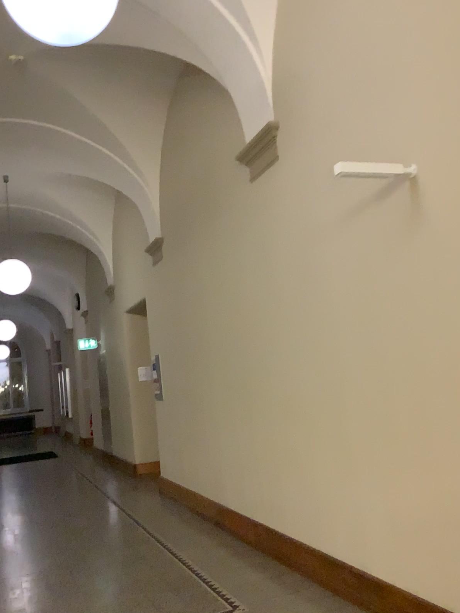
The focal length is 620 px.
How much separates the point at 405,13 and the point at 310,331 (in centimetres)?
202

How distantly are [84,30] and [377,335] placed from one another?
84.8 inches

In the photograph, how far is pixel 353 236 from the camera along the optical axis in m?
3.64

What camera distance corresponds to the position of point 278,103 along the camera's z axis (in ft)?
14.6

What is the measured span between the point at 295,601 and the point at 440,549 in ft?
4.01

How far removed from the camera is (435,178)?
2954 millimetres

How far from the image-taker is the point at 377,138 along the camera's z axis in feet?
11.0

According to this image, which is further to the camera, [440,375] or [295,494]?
[295,494]

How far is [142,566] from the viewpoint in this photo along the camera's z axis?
16.0 feet

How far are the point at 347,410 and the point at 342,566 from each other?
3.39 ft

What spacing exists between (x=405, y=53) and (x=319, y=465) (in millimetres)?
2613

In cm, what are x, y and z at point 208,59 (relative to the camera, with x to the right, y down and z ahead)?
(-17, -196, 487)

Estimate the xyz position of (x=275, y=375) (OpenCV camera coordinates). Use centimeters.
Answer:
(35, 53, 473)

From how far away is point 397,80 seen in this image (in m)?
3.16

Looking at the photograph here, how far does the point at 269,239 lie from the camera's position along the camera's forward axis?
4728 millimetres

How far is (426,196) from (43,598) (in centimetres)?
373

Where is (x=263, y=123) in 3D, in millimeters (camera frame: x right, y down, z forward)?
(258, -1399, 4685)

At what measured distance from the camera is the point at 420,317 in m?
3.12

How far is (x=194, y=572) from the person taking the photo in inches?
181
